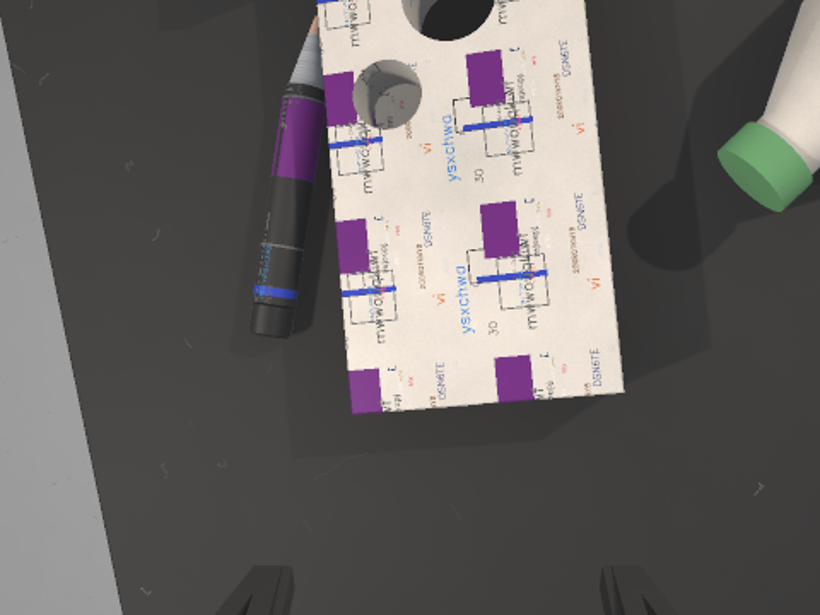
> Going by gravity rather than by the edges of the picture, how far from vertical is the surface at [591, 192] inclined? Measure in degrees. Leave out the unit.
90
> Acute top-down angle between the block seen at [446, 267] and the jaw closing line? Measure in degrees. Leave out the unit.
85
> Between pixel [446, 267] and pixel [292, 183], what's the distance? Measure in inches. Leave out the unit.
3.0
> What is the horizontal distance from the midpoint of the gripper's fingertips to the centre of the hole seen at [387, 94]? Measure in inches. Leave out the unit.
5.2
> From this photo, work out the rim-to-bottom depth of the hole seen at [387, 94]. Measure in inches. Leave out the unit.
1.2
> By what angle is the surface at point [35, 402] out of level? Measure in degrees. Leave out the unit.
0
